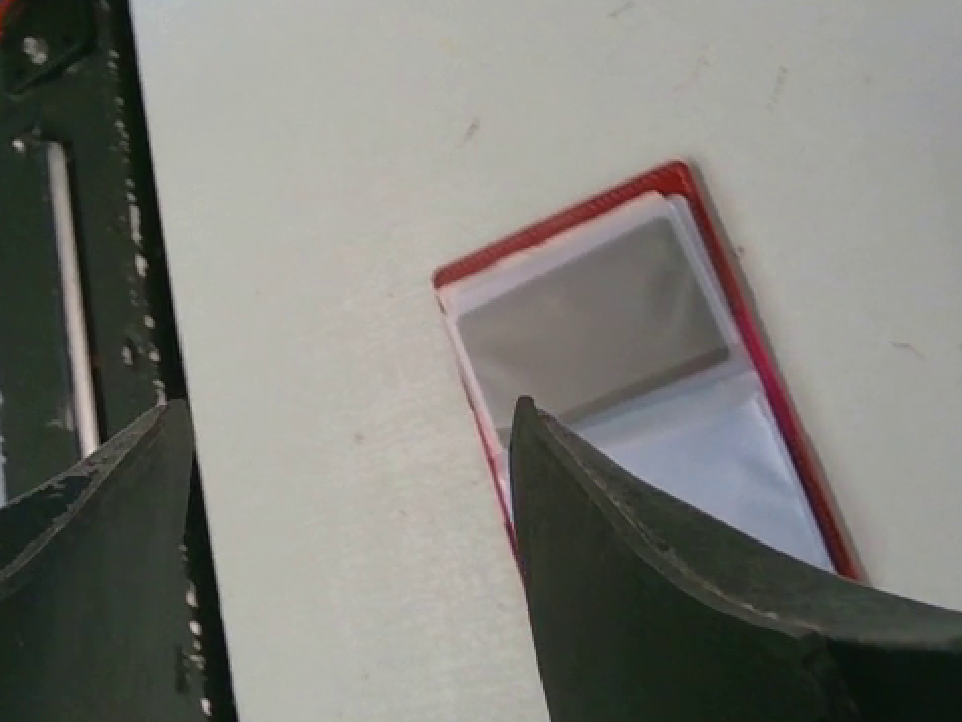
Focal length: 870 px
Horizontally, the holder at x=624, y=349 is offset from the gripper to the right.
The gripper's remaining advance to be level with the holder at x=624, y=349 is 10.1 centimeters.
